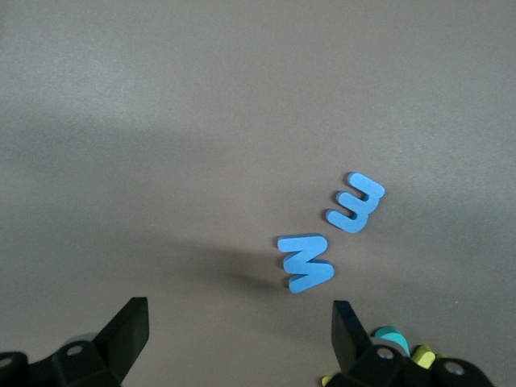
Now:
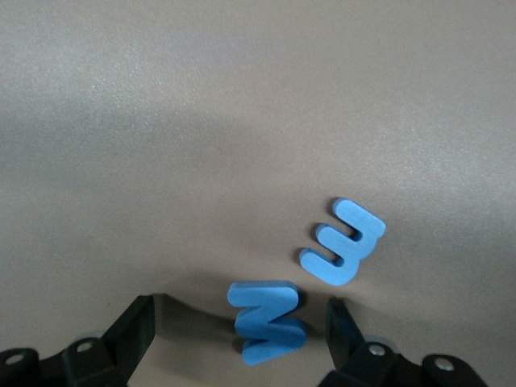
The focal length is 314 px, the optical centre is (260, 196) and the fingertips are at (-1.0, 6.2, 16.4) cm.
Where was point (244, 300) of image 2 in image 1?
[290, 247]
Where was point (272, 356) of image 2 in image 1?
[310, 285]
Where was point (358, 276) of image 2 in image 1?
[367, 225]
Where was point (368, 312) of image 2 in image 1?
[376, 251]
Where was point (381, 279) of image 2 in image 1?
[384, 227]
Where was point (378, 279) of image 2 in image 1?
[382, 227]
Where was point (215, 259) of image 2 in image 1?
[259, 221]
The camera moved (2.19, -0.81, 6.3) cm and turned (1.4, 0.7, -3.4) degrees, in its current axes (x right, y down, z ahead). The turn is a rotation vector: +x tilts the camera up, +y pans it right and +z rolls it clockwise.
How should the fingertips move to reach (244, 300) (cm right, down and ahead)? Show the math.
In image 1: (290, 247)
Lens distortion: small
With the camera's turn undone = (290, 247) rotated by (-1.4, -0.7, 3.4) degrees = (283, 256)
Disparity in y = 256 - 300 = -44 px
Pixels from centre = 256 - 196 = 60 px
Depth = (focal length · move down - pixels from centre · move ahead) / disparity = (314 · (-0.81) - 60 · 6.3) / (-44) = (-254.34 - 378) / (-44) = -632.34 / (-44) = 14.4 cm
Right of the camera = (x - centre x) · depth / focal length = (244 - 260) · 14.4 / 314 = -0.7 cm
Down from the camera = (y - centre y) · depth / focal length = (300 - 196) · 14.4 / 314 = 4.8 cm
Offset = (right, down, depth) - fingertips = (-0.7, 4.8, 14.4) - (-1.0, 6.2, 16.4) = (0.3, -1.4, -2.0) cm
Between the fingers? maybe
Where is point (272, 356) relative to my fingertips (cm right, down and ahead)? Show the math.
In image 1: (310, 285)
Lens distortion: small
With the camera's turn undone = (310, 285) rotated by (-1.4, -0.7, 3.4) degrees = (301, 296)
Disparity in y = 296 - 356 = -60 px
Pixels from centre = 296 - 196 = 100 px
Depth = (focal length · move down - pixels from centre · move ahead) / disparity = (314 · (-0.81) - 100 · 6.3) / (-60) = (-254.34 - 630) / (-60) = -884.34 / (-60) = 14.7 cm
Right of the camera = (x - centre x) · depth / focal length = (272 - 260) · 14.7 / 314 = 0.6 cm
Down from the camera = (y - centre y) · depth / focal length = (356 - 196) · 14.7 / 314 = 7.5 cm
Offset = (right, down, depth) - fingertips = (0.6, 7.5, 14.7) - (-1.0, 6.2, 16.4) = (1.6, 1.3, -1.7) cm
Between the fingers? maybe
